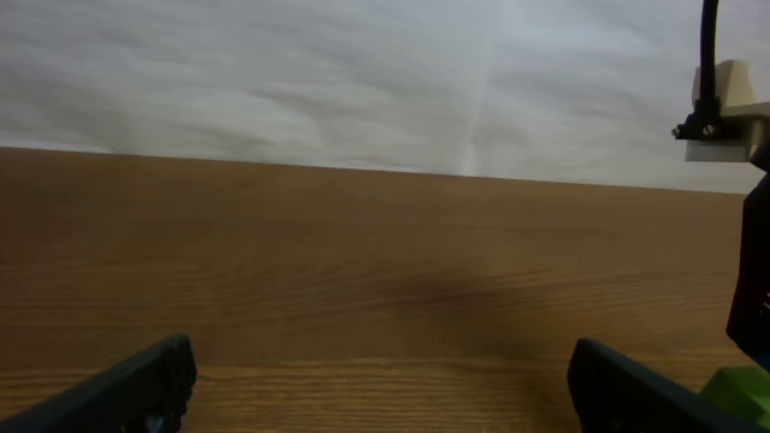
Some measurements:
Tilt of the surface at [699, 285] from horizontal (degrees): 0
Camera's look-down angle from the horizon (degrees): 29
